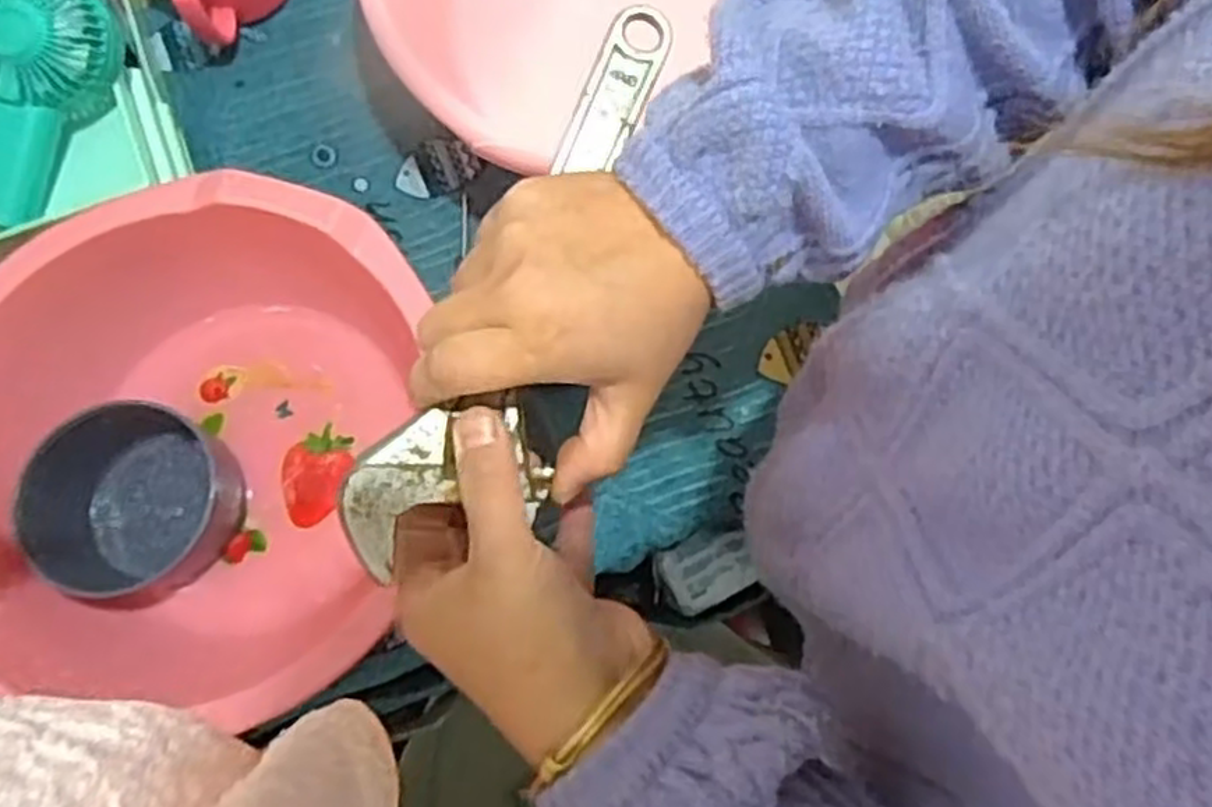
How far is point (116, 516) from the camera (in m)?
0.515
